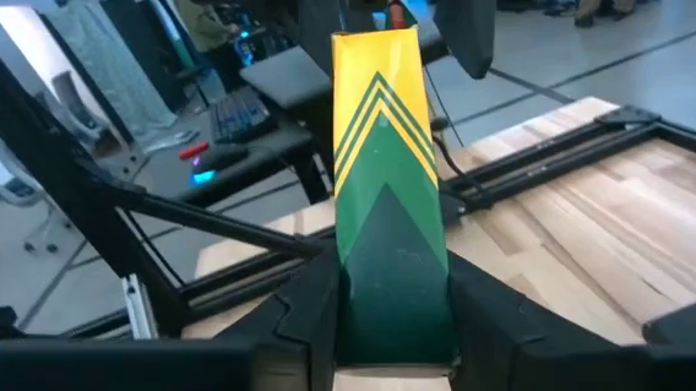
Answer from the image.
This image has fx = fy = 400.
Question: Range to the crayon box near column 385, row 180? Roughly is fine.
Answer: 96 mm

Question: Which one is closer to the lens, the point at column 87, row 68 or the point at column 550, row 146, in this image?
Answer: The point at column 550, row 146

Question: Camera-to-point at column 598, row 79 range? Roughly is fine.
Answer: 2606 mm

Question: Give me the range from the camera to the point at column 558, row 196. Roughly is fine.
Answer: 521 mm

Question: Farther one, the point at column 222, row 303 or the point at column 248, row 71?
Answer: The point at column 248, row 71

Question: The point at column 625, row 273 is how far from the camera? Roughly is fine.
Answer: 394 mm

